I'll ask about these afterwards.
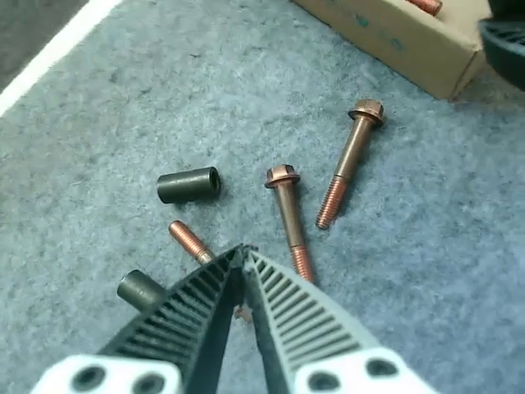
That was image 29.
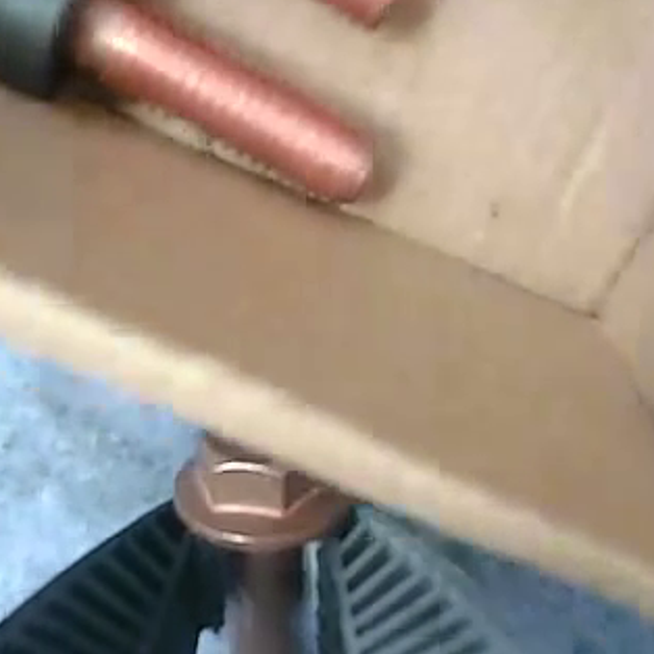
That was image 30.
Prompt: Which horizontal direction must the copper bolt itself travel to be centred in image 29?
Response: Left.

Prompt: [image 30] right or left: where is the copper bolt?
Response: Left.

